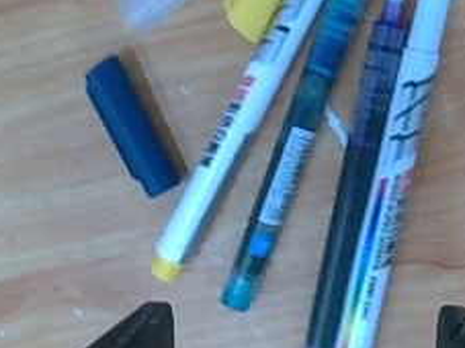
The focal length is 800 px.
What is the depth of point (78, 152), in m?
0.245
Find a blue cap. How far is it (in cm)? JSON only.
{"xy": [117, 103], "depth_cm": 22.9}
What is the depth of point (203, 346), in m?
0.255
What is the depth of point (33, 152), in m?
0.247
